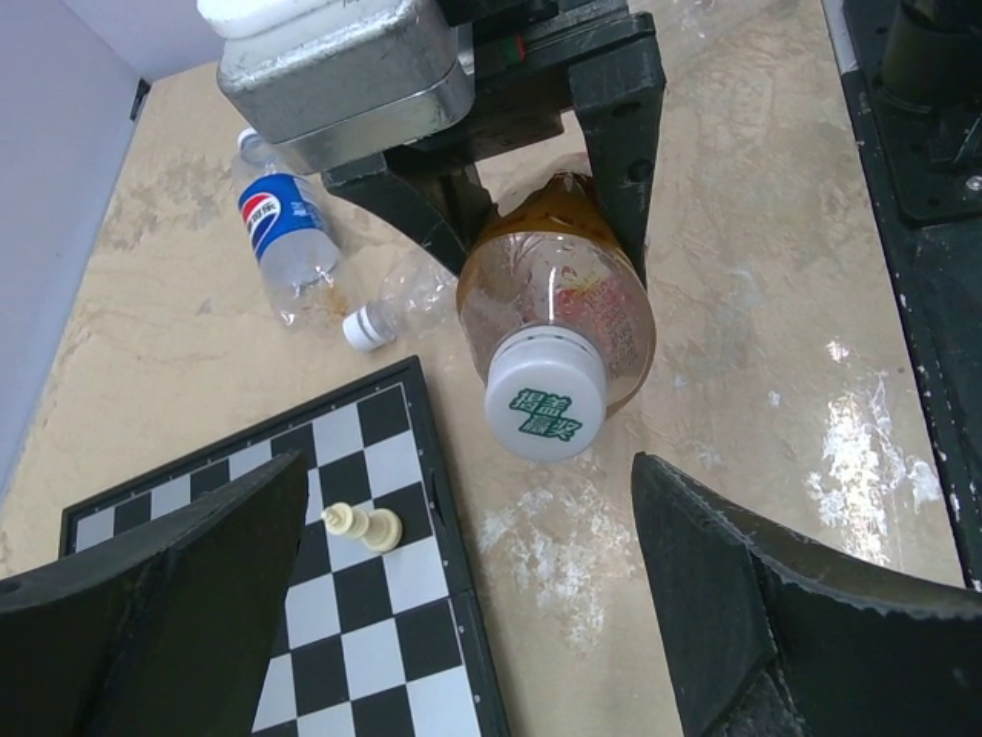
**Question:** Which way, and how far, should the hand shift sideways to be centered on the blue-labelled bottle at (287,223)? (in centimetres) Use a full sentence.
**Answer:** Relative to the jaws, the side-to-side position of the blue-labelled bottle at (287,223) is 15.2 centimetres to the left.

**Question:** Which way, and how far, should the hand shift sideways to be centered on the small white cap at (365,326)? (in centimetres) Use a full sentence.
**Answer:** Relative to the jaws, the side-to-side position of the small white cap at (365,326) is 8.5 centimetres to the left.

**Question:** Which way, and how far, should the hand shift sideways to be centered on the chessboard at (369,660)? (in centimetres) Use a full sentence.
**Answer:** Relative to the jaws, the side-to-side position of the chessboard at (369,660) is 6.7 centimetres to the left.

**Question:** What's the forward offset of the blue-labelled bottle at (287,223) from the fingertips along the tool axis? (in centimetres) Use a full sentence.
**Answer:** The remaining forward travel before the fingers are even with the blue-labelled bottle at (287,223) is 30.8 centimetres.

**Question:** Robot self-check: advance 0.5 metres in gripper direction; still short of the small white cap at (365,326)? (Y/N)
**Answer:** N

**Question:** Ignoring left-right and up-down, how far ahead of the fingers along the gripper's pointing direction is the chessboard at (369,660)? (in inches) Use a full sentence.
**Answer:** Only counting the approach direction, the chessboard at (369,660) is forward of the fingertip plane by 0.9 inches.

